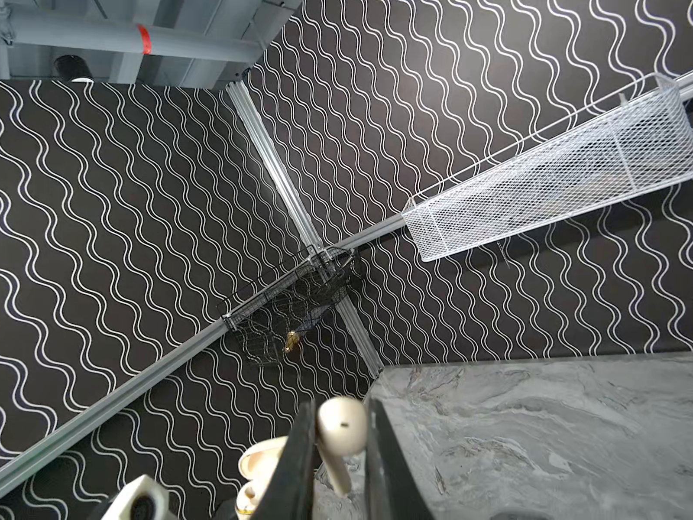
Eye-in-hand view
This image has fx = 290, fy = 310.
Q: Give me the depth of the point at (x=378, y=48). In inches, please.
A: About 24.9 inches.
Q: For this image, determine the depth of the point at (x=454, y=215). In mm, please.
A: About 562 millimeters.
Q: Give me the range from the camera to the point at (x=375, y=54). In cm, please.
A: About 63.8 centimeters.
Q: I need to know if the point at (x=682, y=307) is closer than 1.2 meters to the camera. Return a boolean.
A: True
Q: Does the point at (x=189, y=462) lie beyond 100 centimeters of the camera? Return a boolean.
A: False
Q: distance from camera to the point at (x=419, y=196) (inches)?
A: About 27.7 inches.
